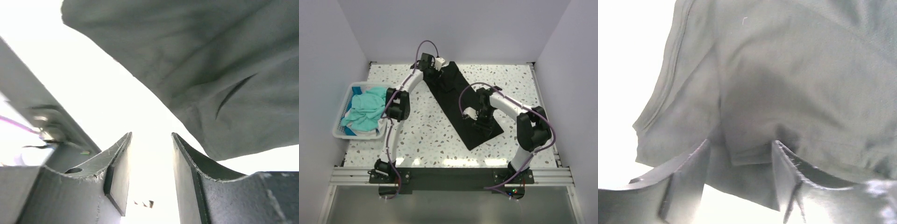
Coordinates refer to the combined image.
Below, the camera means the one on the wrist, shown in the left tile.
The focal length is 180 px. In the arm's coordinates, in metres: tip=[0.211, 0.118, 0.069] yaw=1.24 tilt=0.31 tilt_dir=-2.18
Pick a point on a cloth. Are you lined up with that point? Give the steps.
Cloth: at (210, 55)
Going straight down, the gripper lands at: (168, 93)
Gap right in the picture ≈ 0.032 m
Gap up in the picture ≈ 0.048 m
Picture right, in the arm's axes = (cos(yaw), sin(yaw)) = (cos(1.24), sin(1.24)) = (0.325, 0.946)
Picture up, in the arm's axes = (-sin(yaw), cos(yaw)) = (-0.946, 0.325)
Move = gap right × picture right + gap up × picture up = 0.032 × (0.325, 0.946) + 0.048 × (-0.946, 0.325) = (-0.035, 0.046) m
New position = tip + move = (0.211, 0.118) + (-0.035, 0.046) = (0.176, 0.164) m
Length of the move = √((-0.035)² + 0.046²) = 0.058 m
Lined up (within 0.02 m)? 0.058 ≥ 0.02, so no
